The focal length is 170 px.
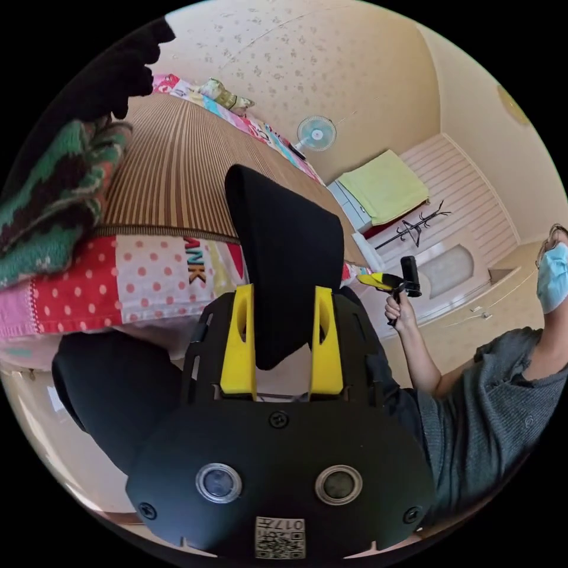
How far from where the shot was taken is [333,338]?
0.081 metres

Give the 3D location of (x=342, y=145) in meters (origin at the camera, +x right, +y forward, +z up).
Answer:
(0.654, 1.452, 1.707)

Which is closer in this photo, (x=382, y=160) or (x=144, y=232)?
(x=144, y=232)

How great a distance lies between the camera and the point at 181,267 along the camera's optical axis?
0.173m

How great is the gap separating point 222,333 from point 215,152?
486mm

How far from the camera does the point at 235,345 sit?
3.05 inches

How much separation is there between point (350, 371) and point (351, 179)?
2504 millimetres

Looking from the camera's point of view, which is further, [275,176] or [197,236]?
[275,176]

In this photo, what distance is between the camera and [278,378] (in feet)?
3.200

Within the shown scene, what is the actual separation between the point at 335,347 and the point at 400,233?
8.079 feet

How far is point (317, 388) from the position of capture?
2.42 inches

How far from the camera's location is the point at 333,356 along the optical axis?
0.074 meters

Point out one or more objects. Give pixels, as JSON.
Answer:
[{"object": "black pants", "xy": [284, 260]}, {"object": "grey shirt", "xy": [491, 408]}, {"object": "polka-dot patchwork sheet", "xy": [124, 278]}, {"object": "small fan", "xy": [313, 133]}]

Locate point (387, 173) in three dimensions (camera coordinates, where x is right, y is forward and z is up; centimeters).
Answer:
(132.3, 161.8, 153.4)

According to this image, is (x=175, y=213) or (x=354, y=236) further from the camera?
(x=354, y=236)

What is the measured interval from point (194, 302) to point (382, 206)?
2.304 m

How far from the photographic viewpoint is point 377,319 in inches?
85.77

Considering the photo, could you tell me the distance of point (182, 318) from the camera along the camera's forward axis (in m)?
0.186
